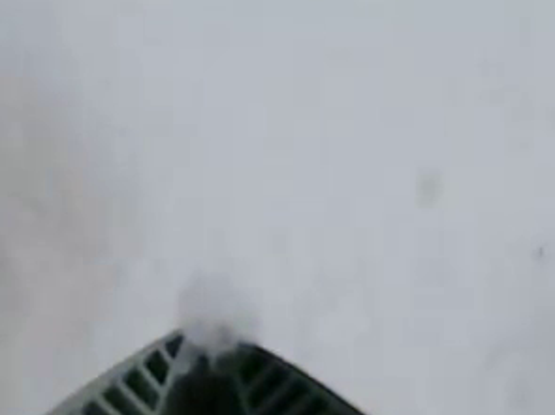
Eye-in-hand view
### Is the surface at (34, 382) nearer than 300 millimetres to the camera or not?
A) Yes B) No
A) Yes

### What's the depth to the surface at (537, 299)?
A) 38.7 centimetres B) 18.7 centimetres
B) 18.7 centimetres

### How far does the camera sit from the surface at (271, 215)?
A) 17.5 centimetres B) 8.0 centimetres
A) 17.5 centimetres

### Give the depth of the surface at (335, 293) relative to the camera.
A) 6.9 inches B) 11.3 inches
A) 6.9 inches

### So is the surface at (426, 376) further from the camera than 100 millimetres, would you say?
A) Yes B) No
A) Yes

